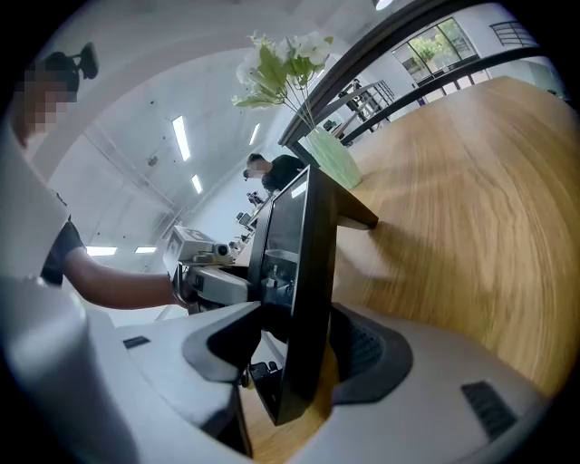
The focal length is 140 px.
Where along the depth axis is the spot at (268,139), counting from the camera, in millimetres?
5160 millimetres.
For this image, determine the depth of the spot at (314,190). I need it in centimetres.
9.3 centimetres.
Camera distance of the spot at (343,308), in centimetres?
7.7 centimetres.
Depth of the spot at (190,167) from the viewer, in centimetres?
331.4 centimetres.
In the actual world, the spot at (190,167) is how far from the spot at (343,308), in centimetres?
490.0 centimetres.
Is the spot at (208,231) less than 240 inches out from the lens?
Yep.
